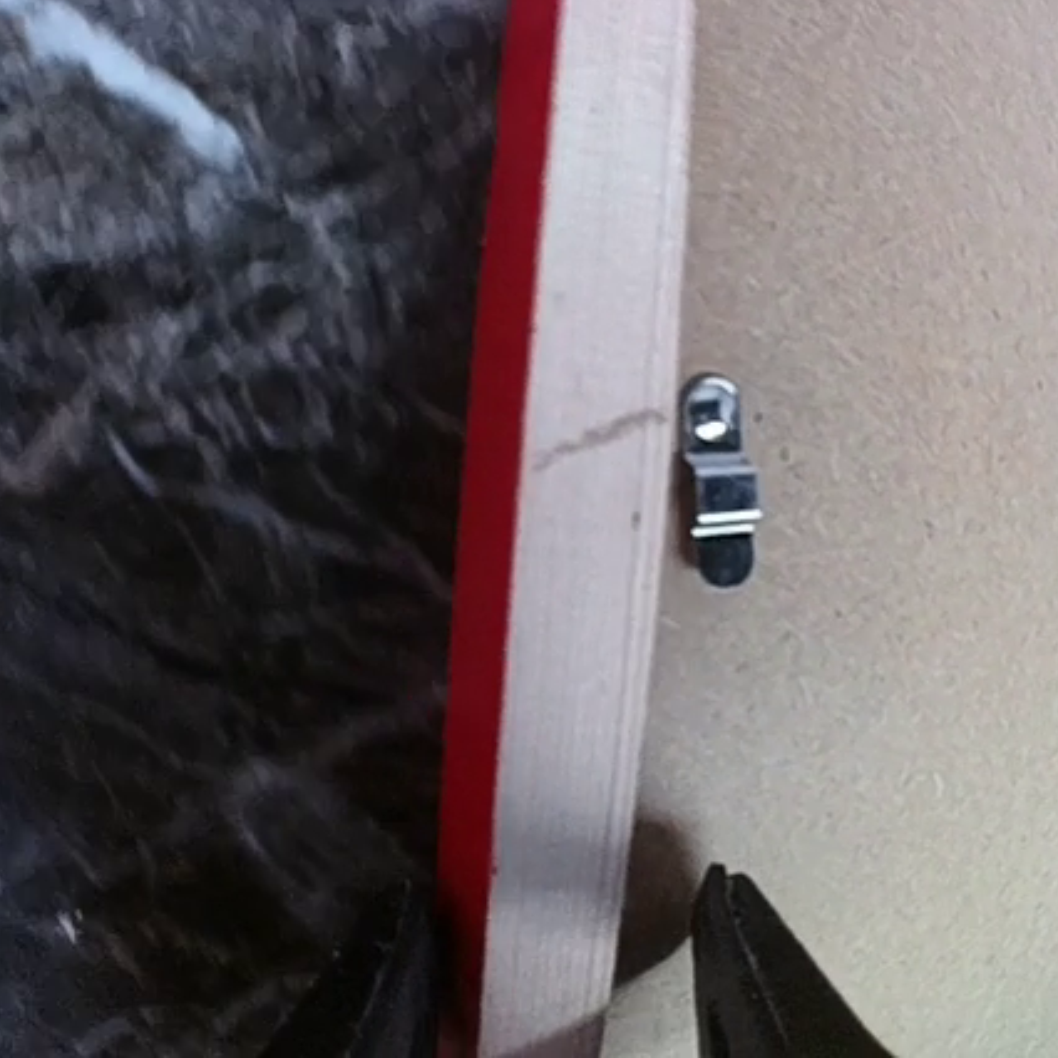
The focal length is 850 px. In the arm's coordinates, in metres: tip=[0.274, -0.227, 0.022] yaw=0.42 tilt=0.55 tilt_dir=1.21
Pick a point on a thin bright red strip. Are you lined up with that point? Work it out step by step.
Thin bright red strip: at (502, 348)
Where the gripper would land: (569, 916)
Offset right in the image ≈ -0.005 m
Offset up in the image ≈ 0.067 m
Image right, in the arm's axes = (cos(yaw), sin(yaw)) = (cos(0.42), sin(0.42)) = (0.913, 0.408)
Image up, in the arm's axes = (-sin(yaw), cos(yaw)) = (-0.408, 0.913)
Move = offset right × image right + offset up × image up = -0.005 × (0.913, 0.408) + 0.067 × (-0.408, 0.913) = (-0.032, 0.059) m
New position = tip + move = (0.274, -0.227) + (-0.032, 0.059) = (0.242, -0.168) m
Length of the move = √((-0.032)² + 0.059²) = 0.067 m
Lined up (within 0.02 m)? 0.067 ≥ 0.02, so no
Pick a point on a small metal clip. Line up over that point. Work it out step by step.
Small metal clip: at (728, 510)
Where the gripper would land: (569, 916)
Offset right in the image ≈ 0.024 m
Offset up in the image ≈ 0.047 m
Image right, in the arm's axes = (cos(yaw), sin(yaw)) = (cos(0.42), sin(0.42)) = (0.913, 0.408)
Image up, in the arm's axes = (-sin(yaw), cos(yaw)) = (-0.408, 0.913)
Move = offset right × image right + offset up × image up = 0.024 × (0.913, 0.408) + 0.047 × (-0.408, 0.913) = (0.003, 0.053) m
New position = tip + move = (0.274, -0.227) + (0.003, 0.053) = (0.277, -0.174) m
Length of the move = √(0.003² + 0.053²) = 0.053 m
Lined up already (within 0.02 m)? 0.053 ≥ 0.02, so no
